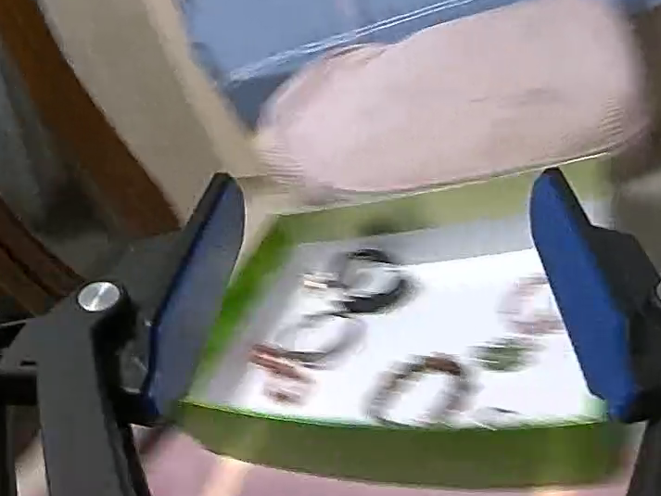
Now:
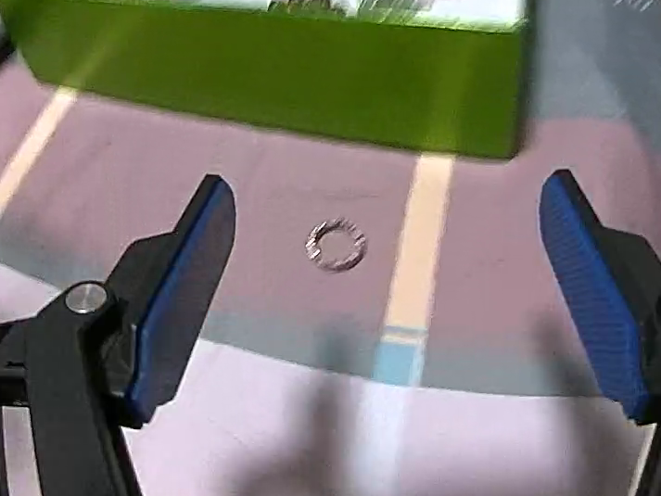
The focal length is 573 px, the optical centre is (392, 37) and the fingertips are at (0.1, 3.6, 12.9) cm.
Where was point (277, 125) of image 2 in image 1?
[415, 482]
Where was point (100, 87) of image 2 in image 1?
[265, 461]
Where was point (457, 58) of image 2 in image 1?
[557, 435]
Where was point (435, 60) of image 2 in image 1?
[538, 438]
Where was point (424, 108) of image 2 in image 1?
[532, 461]
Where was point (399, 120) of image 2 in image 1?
[513, 470]
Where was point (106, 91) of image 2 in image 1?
[270, 464]
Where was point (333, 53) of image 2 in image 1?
[454, 444]
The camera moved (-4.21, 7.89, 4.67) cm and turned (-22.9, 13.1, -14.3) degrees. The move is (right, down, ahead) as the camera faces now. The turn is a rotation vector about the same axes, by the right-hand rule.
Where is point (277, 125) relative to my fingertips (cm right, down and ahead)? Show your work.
In image 1: (415, 482)
Lens distortion: too large to triangulate
Depth ≈ 25.3 cm
Right of the camera ≈ -5.2 cm
Down from the camera ≈ 4.0 cm
Offset = (right, down, depth) − fingertips = (-5.2, 4.0, 25.3) − (0.1, 3.6, 12.9) = (-5.3, 0.4, 12.4) cm
Between the fingers? no
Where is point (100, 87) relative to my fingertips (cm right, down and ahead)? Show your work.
In image 1: (265, 461)
Lens distortion: too large to triangulate
Depth ≈ 27.3 cm
Right of the camera ≈ -15.4 cm
Down from the camera ≈ 2.6 cm
Offset = (right, down, depth) − fingertips = (-15.4, 2.6, 27.3) − (0.1, 3.6, 12.9) = (-15.5, -1.0, 14.4) cm
Between the fingers? no
